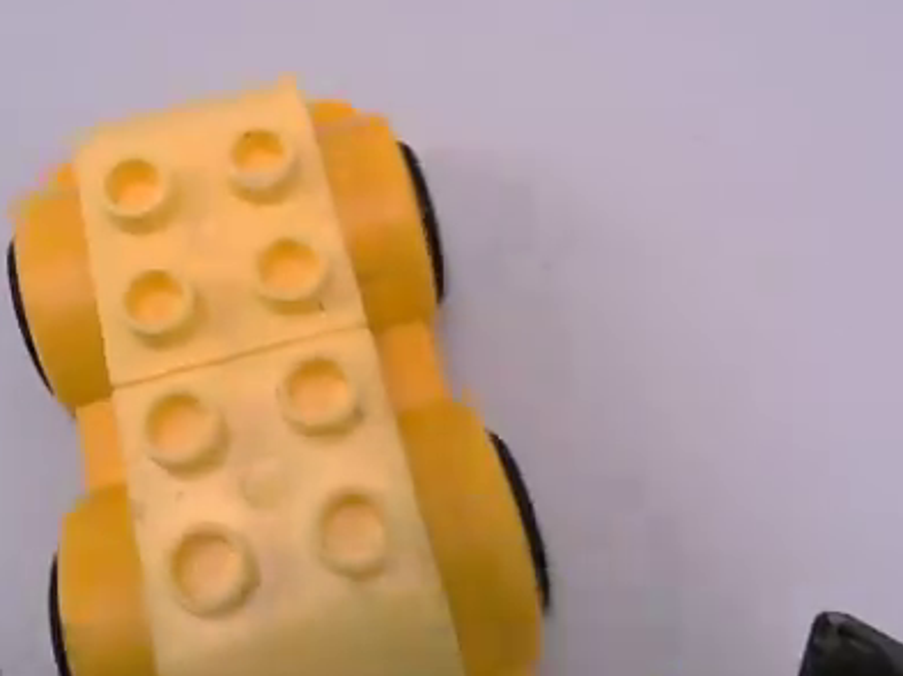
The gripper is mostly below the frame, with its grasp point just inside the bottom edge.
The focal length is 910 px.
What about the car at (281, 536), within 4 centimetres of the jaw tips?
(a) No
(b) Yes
(b) Yes
